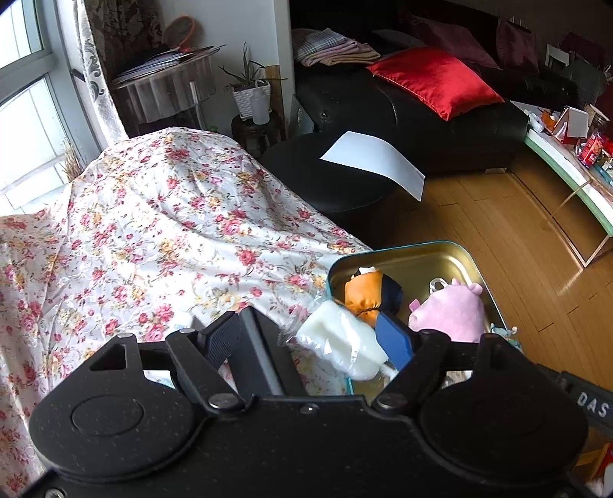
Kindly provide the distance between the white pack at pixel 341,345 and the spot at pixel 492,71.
Around 202.3 cm.
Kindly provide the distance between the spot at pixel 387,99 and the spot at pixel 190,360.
Around 93.9 cm.
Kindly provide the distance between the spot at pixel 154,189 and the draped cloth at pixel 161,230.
Around 10.2 cm.
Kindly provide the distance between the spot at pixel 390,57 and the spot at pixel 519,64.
Around 186.7 cm.
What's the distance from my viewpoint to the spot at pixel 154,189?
Around 44.2 cm.
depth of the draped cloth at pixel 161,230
Around 39.2 cm.
